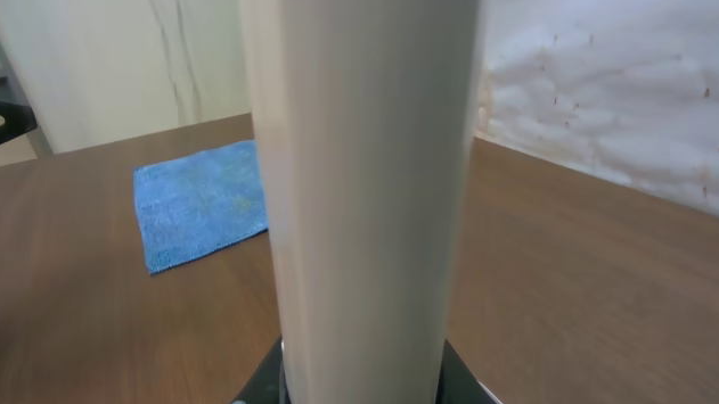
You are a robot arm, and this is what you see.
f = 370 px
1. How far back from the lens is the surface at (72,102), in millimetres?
It's about 1300 millimetres away.
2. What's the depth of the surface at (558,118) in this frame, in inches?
Close to 19.0 inches.
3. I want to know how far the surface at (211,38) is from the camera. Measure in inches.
It's roughly 59.9 inches from the lens.
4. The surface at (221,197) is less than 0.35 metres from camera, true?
no
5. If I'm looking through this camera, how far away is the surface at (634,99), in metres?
Around 0.404 metres.
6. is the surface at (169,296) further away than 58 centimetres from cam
no
